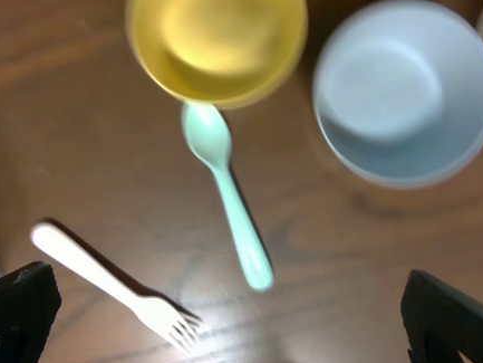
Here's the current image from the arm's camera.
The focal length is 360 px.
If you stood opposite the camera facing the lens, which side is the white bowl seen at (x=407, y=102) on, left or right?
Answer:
left
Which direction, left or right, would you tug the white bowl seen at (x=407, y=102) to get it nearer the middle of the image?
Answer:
left
